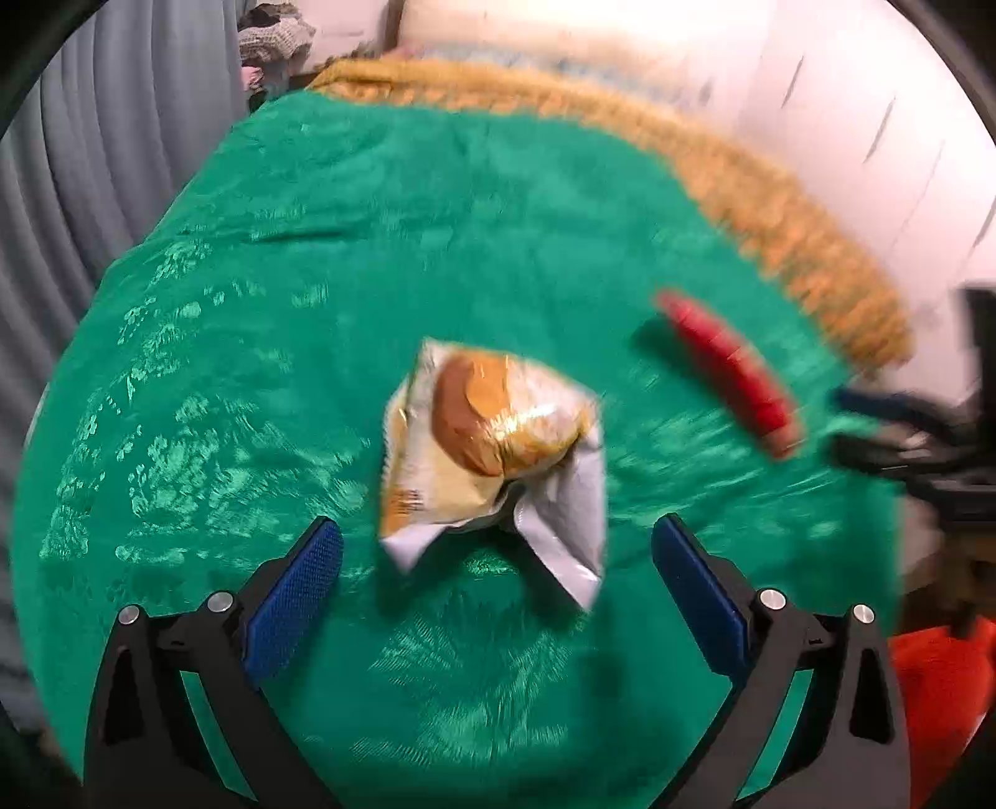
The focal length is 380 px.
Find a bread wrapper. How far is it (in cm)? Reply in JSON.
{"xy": [489, 436], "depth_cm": 10.7}
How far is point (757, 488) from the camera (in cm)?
17.0
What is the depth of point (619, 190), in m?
0.382
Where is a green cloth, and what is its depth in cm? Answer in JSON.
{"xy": [226, 378], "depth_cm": 15.4}
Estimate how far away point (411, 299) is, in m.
0.204
